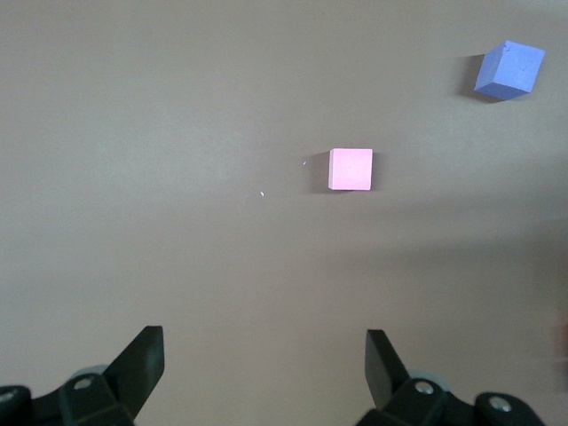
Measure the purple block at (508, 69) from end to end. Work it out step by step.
Physical size ≈ 8.0 cm
Endpoints: (483, 62), (535, 78)
Size in pixels = √((535 - 483)² + (78 - 62)²) = 54 px
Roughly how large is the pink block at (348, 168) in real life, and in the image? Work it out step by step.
Physical size ≈ 6.4 cm
Endpoints: (329, 168), (371, 169)
Size in pixels = √((371 - 329)² + (169 - 168)²) = 42 px
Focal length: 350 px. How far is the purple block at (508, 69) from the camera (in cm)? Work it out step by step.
Depth = focal length × physical size / size in pixels = 350 × 8.0 / 54 = 51.9 cm
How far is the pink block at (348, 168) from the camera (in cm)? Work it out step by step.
Depth = focal length × physical size / size in pixels = 350 × 6.4 / 42 = 53.3 cm
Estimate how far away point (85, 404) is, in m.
0.094
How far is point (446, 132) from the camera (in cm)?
57.6
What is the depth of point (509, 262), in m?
0.599
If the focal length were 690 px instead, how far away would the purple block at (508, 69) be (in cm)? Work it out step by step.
Depth = focal length × physical size / size in pixels = 690 × 8.0 / 54 = 102.2 cm
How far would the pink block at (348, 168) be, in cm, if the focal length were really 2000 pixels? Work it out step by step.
Depth = focal length × physical size / size in pixels = 2000 × 6.4 / 42 = 304.8 cm
